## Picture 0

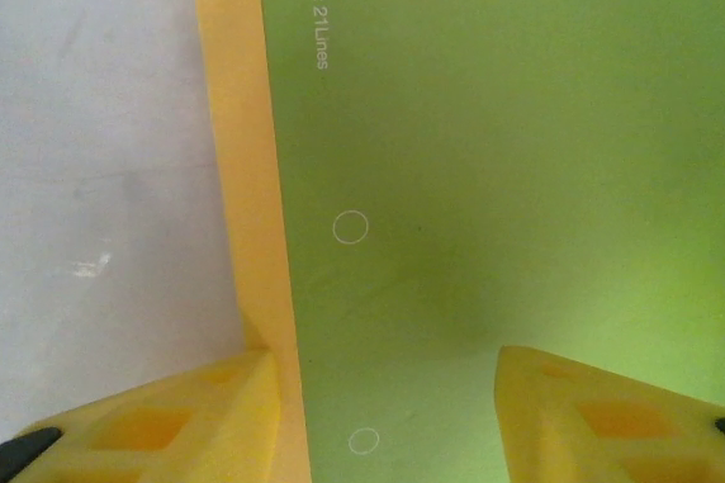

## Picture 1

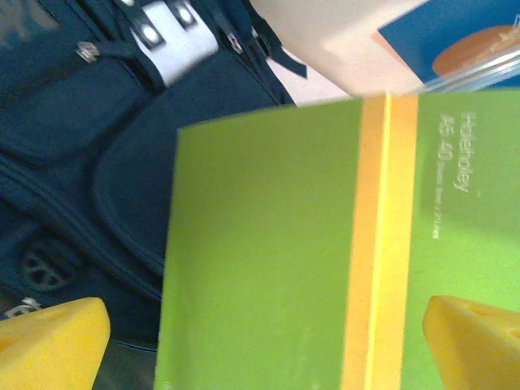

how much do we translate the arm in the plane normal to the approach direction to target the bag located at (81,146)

12.1 cm left, 1.0 cm up

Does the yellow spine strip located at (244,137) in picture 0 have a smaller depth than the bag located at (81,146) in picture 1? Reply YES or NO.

YES

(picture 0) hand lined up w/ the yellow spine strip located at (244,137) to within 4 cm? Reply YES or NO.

NO

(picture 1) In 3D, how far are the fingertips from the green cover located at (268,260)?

5.4 cm

